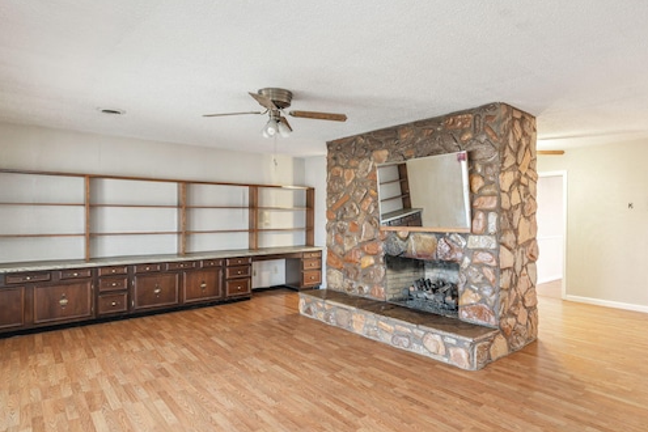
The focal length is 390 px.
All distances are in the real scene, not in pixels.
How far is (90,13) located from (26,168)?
13.6ft

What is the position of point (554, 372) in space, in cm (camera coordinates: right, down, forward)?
(212, 144, 343)

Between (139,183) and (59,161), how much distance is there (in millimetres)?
1007

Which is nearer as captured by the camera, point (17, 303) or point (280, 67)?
point (280, 67)

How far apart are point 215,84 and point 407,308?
3.16 m

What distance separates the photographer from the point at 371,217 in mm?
5157

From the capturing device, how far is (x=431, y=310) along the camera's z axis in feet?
14.6

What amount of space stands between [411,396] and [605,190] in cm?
489

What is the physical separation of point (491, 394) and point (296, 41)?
3006 millimetres

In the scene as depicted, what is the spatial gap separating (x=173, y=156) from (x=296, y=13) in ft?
16.1

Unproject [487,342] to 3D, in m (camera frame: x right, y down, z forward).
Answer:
(1.57, 1.20, 3.61)

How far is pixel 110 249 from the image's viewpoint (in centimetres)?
599

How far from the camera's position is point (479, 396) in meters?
3.03

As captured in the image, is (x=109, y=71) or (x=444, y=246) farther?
(x=444, y=246)

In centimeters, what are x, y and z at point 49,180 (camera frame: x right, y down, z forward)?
(-365, -48, 557)

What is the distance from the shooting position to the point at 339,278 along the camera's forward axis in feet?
18.6

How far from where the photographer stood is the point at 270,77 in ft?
10.4

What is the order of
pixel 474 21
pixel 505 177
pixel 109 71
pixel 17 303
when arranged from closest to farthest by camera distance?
pixel 474 21 → pixel 109 71 → pixel 505 177 → pixel 17 303

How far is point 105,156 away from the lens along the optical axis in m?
5.96

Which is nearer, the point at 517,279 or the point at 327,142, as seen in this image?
the point at 517,279

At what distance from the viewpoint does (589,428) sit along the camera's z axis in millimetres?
2518

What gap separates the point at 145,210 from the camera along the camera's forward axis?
6.29 meters

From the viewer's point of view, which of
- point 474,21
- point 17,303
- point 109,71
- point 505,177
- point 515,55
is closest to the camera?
point 474,21
